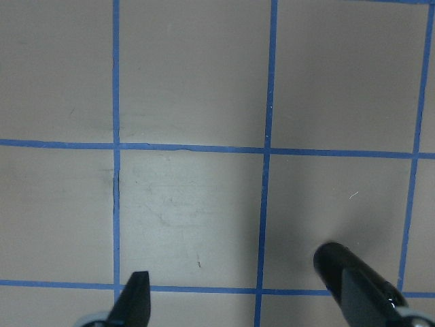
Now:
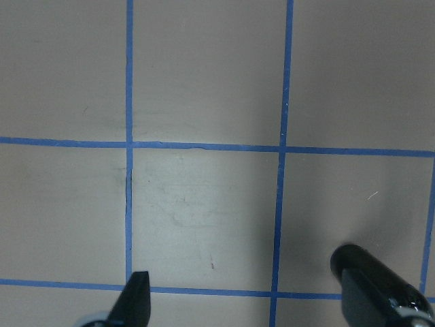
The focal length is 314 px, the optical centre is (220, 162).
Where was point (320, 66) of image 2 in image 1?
[304, 70]
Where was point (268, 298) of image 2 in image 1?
[254, 295]
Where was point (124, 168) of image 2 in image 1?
[112, 169]
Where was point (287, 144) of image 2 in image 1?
[272, 146]
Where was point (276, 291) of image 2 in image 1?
[261, 288]
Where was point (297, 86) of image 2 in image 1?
[281, 90]
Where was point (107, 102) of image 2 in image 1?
[94, 104]
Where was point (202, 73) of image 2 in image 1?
[189, 76]
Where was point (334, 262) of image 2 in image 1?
[317, 260]
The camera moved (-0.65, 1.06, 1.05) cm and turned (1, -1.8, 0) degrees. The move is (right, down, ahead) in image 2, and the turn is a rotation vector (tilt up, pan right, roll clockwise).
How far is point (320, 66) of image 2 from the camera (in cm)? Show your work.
Match in image 1: (304, 70)
Lens distortion: small
With the camera's turn undone = (304, 70) rotated by (-1, 1.8, 0) degrees = (314, 75)
Parallax in y = 75 - 66 = 9 px, too small to triangulate
Estimated depth: about 47.7 cm
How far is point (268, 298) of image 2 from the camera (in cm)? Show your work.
Match in image 1: (254, 295)
Lens distortion: small
With the camera's turn undone = (254, 295) rotated by (-1, 1.8, 0) degrees = (264, 302)
Parallax in x = 264 - 268 = -4 px, too small to triangulate
Estimated depth: about 51.8 cm
